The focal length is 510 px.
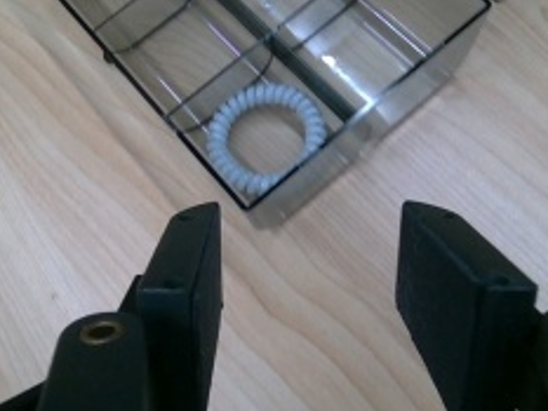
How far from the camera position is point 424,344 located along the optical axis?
89 mm

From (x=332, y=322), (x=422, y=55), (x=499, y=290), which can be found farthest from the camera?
(x=422, y=55)

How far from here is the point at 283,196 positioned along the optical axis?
0.20 meters

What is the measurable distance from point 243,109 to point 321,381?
0.12m

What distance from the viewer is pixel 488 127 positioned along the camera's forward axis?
0.23 meters

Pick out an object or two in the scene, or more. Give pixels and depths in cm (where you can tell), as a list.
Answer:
- hair tie [271,102]
- box [393,90]: 19.2 cm

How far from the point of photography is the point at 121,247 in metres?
0.23

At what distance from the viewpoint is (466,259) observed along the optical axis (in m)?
0.08

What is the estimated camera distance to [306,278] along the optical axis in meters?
0.22

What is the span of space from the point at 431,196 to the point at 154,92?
0.14 metres

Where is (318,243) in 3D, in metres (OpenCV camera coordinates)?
(0.019, 0.016, 0.220)

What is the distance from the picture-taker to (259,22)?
25.5 centimetres

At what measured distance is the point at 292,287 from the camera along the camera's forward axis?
0.21 m

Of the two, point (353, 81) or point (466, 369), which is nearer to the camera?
point (466, 369)

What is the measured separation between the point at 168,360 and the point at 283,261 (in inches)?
5.76

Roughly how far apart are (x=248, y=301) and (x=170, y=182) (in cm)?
6.6

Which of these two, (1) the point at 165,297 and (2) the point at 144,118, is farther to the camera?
(2) the point at 144,118

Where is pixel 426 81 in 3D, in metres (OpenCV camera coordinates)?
(0.063, -0.051, 0.212)
